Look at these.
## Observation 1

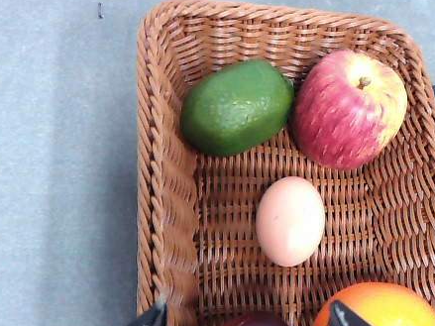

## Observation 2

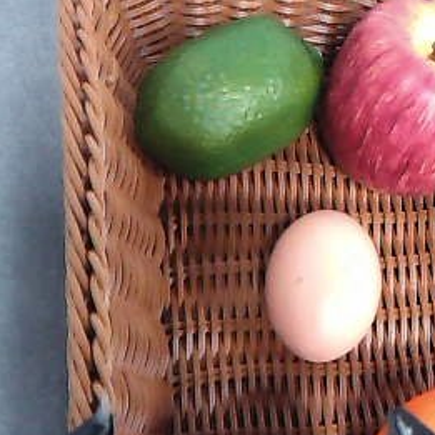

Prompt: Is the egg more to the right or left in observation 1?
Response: right

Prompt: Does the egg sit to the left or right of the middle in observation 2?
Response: right

